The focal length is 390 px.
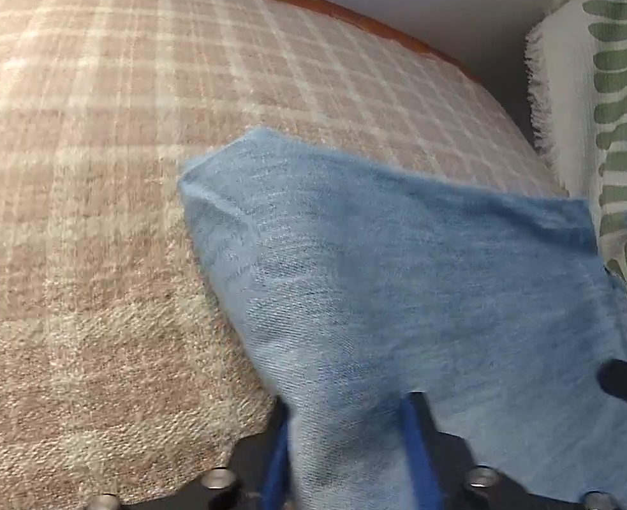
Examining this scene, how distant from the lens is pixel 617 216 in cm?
41.4

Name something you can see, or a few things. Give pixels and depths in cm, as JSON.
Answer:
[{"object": "pink checked bedspread", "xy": [39, 185], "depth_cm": 13.0}, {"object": "green striped pillow", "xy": [626, 90], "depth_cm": 39.1}]

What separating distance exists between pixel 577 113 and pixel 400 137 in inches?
14.81

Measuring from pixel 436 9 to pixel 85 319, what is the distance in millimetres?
580

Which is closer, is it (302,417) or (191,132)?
(302,417)

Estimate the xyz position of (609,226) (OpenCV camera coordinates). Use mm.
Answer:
(405, -53, 424)

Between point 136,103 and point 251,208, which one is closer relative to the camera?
point 251,208

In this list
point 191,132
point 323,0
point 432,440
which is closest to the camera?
point 432,440

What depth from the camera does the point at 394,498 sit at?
0.107 meters

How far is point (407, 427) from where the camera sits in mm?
107

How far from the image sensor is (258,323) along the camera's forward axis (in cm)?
11.9

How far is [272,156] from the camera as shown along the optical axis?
0.142 meters

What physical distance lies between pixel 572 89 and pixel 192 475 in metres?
0.619

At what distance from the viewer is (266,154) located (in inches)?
5.63

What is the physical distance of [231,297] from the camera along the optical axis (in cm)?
12.6

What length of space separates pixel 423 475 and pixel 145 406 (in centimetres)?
8.6

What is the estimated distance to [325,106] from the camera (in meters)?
0.254

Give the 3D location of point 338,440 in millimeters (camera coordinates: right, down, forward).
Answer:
(7, 54, 105)
